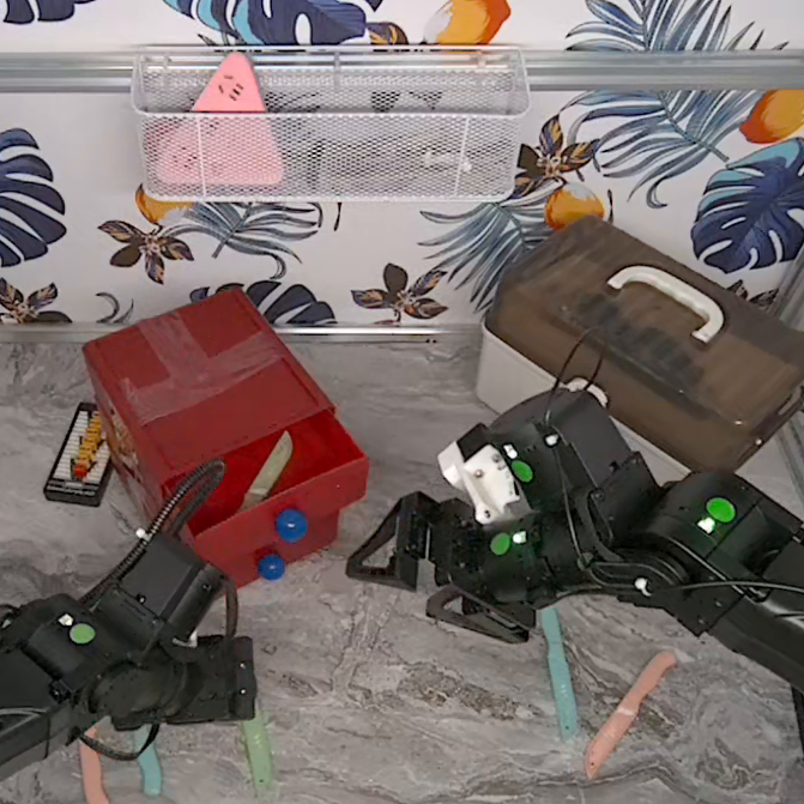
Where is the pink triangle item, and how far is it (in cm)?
(228, 140), 89.0 cm
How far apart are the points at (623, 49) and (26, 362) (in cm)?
81.7
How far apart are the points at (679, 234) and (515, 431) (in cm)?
71.5
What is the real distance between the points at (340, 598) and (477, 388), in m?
0.34
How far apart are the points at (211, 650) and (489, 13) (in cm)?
69.6
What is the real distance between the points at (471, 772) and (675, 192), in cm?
73.0
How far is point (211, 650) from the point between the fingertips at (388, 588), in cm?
15.3
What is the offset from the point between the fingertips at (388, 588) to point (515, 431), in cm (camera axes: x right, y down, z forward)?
6.1, -12.2, -15.7
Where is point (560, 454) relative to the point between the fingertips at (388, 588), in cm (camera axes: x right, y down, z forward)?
8.5, -10.9, -16.7
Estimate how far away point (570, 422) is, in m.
0.52
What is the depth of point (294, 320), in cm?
128.4
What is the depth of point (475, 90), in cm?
95.0
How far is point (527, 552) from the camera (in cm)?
58.4
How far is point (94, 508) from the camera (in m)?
1.06
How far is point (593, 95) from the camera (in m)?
1.00
